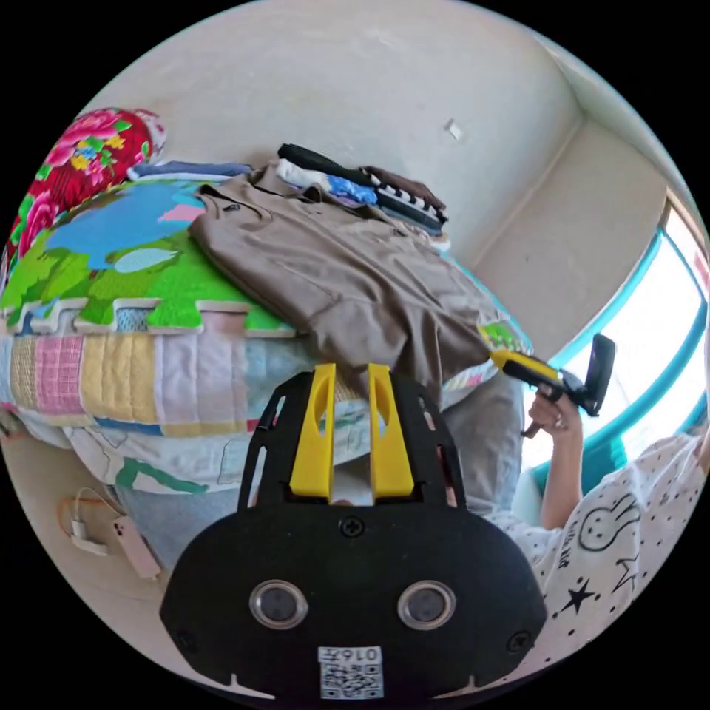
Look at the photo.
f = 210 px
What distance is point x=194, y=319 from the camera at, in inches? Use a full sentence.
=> In camera coordinates, point x=194, y=319 has a depth of 4.7 in.
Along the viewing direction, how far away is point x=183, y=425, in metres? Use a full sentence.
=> Along the camera's viewing axis, point x=183, y=425 is 0.124 m out.
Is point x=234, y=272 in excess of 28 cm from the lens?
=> Nope
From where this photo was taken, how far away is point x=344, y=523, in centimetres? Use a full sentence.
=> From the viewpoint of this photo, point x=344, y=523 is 4.7 cm away.
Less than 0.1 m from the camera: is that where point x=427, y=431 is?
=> Yep
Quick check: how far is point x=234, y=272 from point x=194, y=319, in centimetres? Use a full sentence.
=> Point x=234, y=272 and point x=194, y=319 sit about 5.6 cm from each other.
